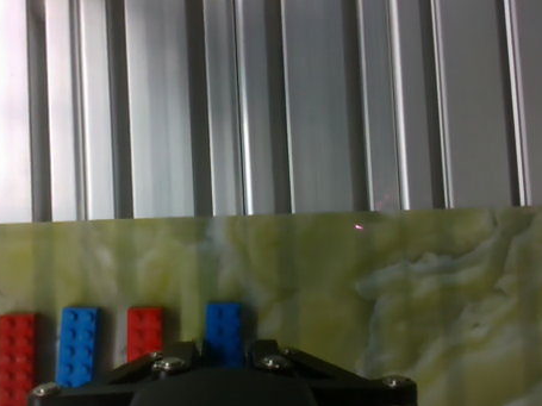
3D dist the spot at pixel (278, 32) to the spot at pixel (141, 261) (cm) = 13.5
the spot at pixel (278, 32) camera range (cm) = 27.6
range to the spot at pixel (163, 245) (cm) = 26.3
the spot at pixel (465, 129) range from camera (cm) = 28.2
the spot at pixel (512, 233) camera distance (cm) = 28.0
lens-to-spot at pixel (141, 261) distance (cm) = 26.1
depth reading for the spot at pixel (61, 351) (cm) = 24.6
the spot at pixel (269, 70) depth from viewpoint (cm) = 27.4
